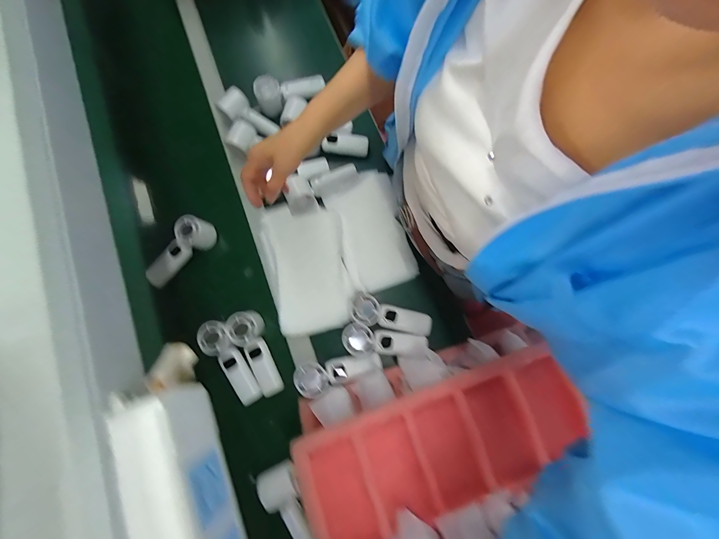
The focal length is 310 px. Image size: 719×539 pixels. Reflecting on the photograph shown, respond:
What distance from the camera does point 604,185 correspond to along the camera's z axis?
0.501 feet

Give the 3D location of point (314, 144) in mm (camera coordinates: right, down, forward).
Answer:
(-63, -175, 430)

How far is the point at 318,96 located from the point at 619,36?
33.3 cm

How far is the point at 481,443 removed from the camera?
1.490ft

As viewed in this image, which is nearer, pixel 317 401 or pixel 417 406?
pixel 417 406

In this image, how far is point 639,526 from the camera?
0.17m

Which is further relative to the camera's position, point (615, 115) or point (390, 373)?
point (390, 373)

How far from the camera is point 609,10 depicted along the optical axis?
0.15m

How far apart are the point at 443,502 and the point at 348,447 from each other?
147mm

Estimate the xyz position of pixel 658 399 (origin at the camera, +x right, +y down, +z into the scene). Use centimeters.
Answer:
(15.1, 6.6, 15.6)

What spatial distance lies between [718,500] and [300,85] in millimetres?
821

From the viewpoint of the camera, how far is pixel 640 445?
16.7 centimetres

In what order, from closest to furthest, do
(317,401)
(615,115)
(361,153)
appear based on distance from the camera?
1. (615,115)
2. (317,401)
3. (361,153)

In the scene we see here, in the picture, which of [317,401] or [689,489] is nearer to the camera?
[689,489]

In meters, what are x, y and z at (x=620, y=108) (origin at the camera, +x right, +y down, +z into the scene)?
(0.136, -0.084, 0.161)

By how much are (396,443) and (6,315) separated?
0.59 metres

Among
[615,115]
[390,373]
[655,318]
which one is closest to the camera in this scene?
[655,318]

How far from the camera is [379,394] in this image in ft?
1.72

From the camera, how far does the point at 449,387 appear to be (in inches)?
18.74

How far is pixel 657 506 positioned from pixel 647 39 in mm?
238

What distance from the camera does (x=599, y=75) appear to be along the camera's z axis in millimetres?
165

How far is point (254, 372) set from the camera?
565 millimetres

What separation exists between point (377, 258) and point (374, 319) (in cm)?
13.3
